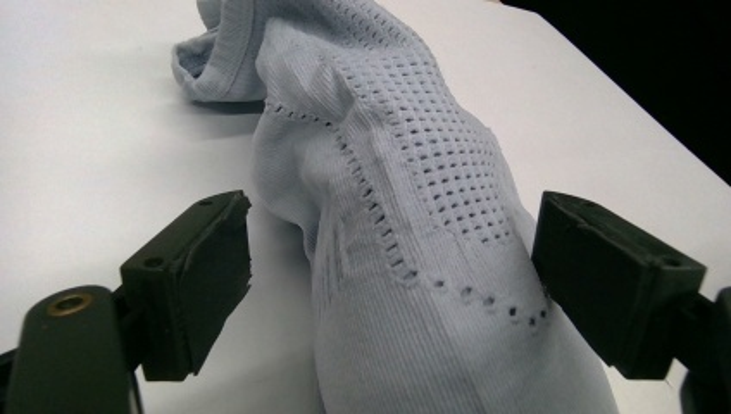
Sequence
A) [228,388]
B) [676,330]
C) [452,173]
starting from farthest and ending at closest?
[228,388]
[452,173]
[676,330]

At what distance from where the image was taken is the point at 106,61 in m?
0.19

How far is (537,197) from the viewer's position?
0.815 feet

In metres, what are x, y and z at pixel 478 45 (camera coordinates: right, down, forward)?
(0.110, -0.157, 0.363)

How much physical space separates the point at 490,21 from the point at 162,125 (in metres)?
0.37

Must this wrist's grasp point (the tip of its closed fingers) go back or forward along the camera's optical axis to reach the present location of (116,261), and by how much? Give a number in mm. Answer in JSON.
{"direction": "forward", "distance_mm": 23}

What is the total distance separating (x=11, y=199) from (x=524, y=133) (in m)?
0.30

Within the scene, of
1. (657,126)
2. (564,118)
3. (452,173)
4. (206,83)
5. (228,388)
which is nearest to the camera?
(452,173)

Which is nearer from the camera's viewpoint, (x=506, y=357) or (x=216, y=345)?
(x=506, y=357)

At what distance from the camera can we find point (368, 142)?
0.283 feet

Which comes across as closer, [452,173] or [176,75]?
[452,173]

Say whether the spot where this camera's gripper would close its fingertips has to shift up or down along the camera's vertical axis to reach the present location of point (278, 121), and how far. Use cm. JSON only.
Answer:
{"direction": "up", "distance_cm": 2.6}

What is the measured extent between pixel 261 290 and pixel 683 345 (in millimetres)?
128

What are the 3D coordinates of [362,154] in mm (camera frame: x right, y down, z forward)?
(-1, -12, 86)

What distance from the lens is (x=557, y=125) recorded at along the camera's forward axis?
0.32 metres

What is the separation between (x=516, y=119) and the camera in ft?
0.99

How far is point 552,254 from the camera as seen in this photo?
0.08m

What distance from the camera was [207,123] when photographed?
188 mm

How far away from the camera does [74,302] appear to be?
0.06 meters

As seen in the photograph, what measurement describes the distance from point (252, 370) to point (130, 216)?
0.08 metres

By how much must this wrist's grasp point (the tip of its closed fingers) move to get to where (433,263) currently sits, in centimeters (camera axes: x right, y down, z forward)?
(0.4, 0.9, -3.7)

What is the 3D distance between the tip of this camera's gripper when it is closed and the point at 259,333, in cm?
7.1

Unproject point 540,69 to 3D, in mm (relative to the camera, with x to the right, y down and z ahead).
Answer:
(179, -141, 382)

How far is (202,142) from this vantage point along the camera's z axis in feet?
0.59

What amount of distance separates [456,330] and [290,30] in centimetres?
10.7

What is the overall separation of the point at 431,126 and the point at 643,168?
1.102ft

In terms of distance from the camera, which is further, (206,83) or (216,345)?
(206,83)
